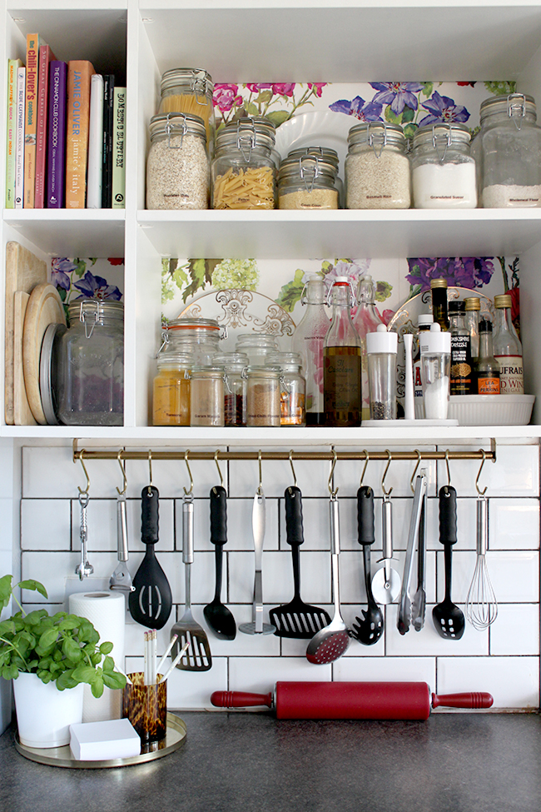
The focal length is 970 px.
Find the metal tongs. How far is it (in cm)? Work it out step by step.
Position in the image: (409, 557)
Edge pixels: (403, 634), (423, 469)
Apparent size = √((423 - 403)² + (634 - 469)²) = 166 px
Real size ≈ 31.1 cm
Depth = focal length × real size / apparent size = 970 × 31.1 / 166 = 181.7 cm
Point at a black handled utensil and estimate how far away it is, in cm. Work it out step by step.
Position in the image: (366, 539)
Edge pixels: (364, 485), (369, 644)
Apparent size = √((369 - 364)² + (644 - 485)²) = 159 px
Real size ≈ 29.7 cm
Depth = focal length × real size / apparent size = 970 × 29.7 / 159 = 181.2 cm
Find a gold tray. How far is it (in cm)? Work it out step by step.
Position in the image: (75, 764)
Edge pixels: (25, 758), (185, 739)
Apparent size = √((185 - 25)² + (758 - 739)²) = 161 px
Real size ≈ 27.5 cm
Depth = focal length × real size / apparent size = 970 × 27.5 / 161 = 165.7 cm
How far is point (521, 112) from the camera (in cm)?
169.2
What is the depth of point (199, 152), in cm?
169.3
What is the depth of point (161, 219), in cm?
164.1
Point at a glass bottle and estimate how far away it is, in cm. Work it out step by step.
Position in the image: (341, 361)
Edge pixels: (341, 276), (343, 425)
Apparent size = √((343 - 341)² + (425 - 276)²) = 149 px
Real size ≈ 26.0 cm
Depth = focal length × real size / apparent size = 970 × 26.0 / 149 = 169.3 cm
